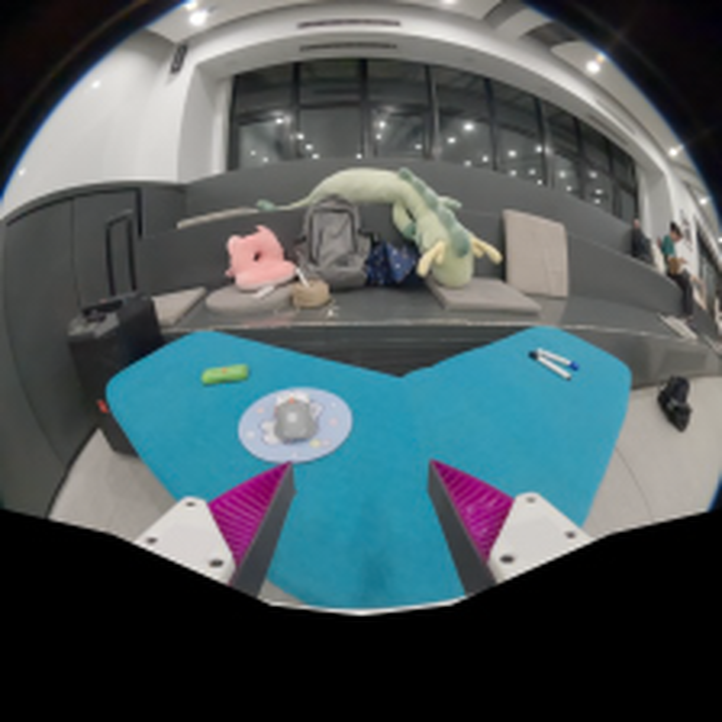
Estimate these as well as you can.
How far do you reckon the surface at 323,240 is from the surface at 236,220? Answer: 51.2 centimeters.
How far do you reckon the surface at 578,220 is from the surface at 556,178? Answer: 119.8 centimeters.
How far do you reckon the surface at 233,414 is from the surface at 314,230? Answer: 93.8 centimeters.
Camera distance of the surface at 556,178? Answer: 224.1 centimeters.
